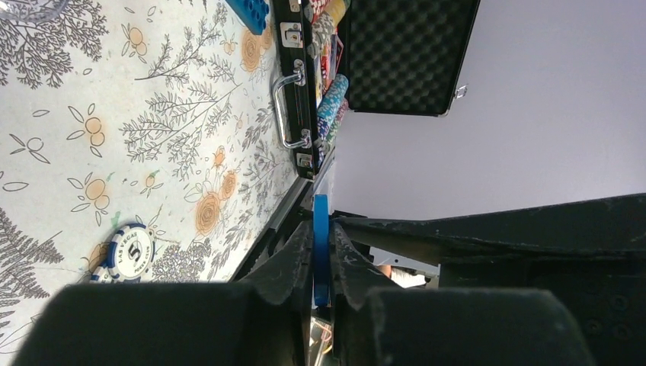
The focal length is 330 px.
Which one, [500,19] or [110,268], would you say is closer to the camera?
[110,268]

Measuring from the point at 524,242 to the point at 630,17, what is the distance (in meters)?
0.686

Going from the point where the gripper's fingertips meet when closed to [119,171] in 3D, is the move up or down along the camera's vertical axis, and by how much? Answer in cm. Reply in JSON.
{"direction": "up", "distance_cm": 2.8}

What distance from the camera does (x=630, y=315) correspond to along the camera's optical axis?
0.112 m

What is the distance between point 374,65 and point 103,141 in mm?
519

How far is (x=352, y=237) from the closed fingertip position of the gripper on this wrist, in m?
0.017

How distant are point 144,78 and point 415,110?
1.817 feet

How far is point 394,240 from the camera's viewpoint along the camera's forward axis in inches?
5.76

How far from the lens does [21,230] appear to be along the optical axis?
0.154 m

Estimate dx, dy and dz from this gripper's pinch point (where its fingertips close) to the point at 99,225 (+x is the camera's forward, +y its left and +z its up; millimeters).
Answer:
(46, 133, -5)

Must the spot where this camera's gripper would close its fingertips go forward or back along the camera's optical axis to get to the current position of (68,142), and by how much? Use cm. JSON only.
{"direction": "forward", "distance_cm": 2.0}

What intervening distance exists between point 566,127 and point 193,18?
0.736 m

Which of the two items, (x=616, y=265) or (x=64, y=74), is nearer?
(x=616, y=265)

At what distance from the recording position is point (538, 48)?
610 mm

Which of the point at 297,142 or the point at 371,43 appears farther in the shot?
the point at 371,43

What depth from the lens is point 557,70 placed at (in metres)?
0.620

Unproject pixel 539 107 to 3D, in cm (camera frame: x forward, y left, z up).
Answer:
(66.4, -44.1, 16.1)

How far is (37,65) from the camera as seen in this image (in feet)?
0.487

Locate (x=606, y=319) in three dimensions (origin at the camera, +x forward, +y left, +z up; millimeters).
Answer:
(116, -100, -47)

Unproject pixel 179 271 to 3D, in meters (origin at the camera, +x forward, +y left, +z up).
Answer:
(0.284, 0.127, -0.074)

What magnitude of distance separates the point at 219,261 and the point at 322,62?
0.331 meters

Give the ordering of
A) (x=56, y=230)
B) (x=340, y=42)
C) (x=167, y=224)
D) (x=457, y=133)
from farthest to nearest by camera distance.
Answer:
(x=457, y=133) > (x=340, y=42) > (x=167, y=224) > (x=56, y=230)

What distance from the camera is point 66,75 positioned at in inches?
6.37

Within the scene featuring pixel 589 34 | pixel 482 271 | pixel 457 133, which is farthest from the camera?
pixel 457 133

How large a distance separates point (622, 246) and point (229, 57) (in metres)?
0.302

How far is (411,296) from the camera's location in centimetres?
3.3

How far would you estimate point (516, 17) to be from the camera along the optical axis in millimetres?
592
